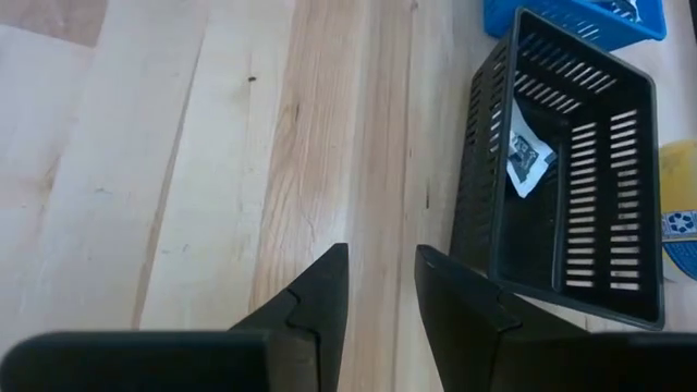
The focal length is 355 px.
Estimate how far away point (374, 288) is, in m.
0.186
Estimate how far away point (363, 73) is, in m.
0.211
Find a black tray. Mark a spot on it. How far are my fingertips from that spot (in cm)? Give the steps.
Where the fingertips would meet: at (382, 258), depth: about 10.9 cm
Black tray: at (566, 176), depth: about 24.5 cm
Ahead = object depth - fingertip depth = 24.5 - 10.9 = 13.6 cm
Right of the fingertips: about 14.1 cm
Down from the fingertips: about -3.4 cm
Straight-line distance = sqrt(ahead^2 + right^2 + down^2) = sqrt(13.6^2 + 14.1^2 + (-3.4)^2) = 19.9 cm
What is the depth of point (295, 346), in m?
0.044
